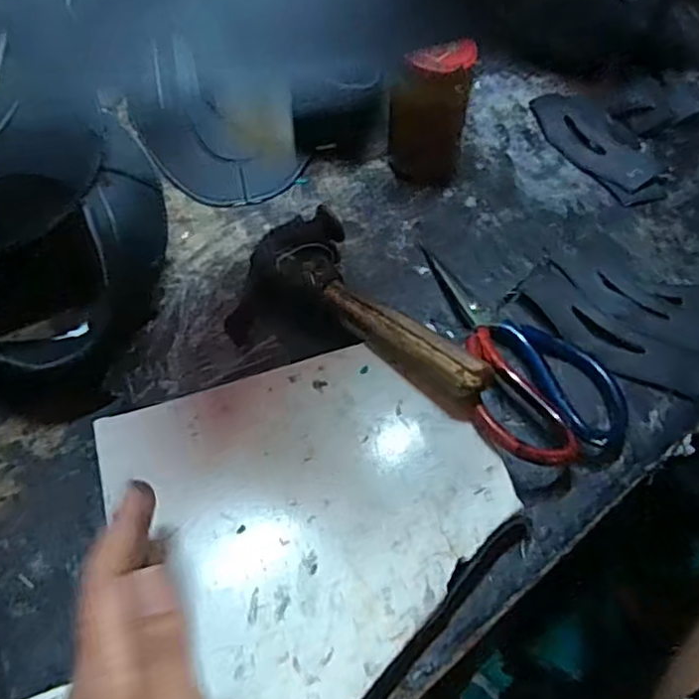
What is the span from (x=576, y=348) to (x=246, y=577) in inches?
10.02

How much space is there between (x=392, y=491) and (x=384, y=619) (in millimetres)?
66

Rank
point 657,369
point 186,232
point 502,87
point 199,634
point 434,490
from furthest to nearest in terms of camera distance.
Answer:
point 502,87
point 186,232
point 657,369
point 434,490
point 199,634

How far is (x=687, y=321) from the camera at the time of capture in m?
0.44

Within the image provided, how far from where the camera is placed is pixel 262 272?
0.46 metres

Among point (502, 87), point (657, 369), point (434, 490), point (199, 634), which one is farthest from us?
point (502, 87)

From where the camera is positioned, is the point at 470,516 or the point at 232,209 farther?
the point at 232,209

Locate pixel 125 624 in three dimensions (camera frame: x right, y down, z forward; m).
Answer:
(-0.085, 0.103, 0.254)

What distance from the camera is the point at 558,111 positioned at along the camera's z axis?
56.5cm

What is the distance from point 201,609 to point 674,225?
432 millimetres

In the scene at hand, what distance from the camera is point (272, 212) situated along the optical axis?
1.684 ft

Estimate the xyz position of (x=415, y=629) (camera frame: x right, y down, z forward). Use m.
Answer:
(0.033, 0.139, 0.333)

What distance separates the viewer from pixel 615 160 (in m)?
0.53

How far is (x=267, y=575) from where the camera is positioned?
347mm

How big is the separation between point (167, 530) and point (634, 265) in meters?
0.37

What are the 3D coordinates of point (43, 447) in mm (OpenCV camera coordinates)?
(-191, 60, 411)

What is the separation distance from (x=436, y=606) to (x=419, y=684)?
0.04 meters

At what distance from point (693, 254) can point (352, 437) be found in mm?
303

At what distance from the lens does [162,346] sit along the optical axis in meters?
0.44

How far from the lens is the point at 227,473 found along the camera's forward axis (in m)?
0.38

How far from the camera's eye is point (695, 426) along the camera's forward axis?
41.7 cm

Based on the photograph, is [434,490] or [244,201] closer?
[434,490]

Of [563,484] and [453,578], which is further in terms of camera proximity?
[563,484]
